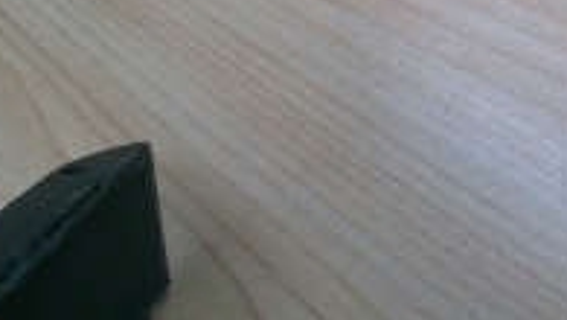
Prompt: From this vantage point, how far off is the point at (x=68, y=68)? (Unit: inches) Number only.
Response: 4.8

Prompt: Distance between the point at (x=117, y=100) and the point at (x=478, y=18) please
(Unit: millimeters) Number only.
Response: 66

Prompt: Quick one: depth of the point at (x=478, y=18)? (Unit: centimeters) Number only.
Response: 11.2

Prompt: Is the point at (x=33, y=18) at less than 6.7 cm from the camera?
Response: no

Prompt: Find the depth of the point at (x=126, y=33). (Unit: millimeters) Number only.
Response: 123

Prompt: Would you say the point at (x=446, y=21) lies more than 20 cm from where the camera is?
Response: no

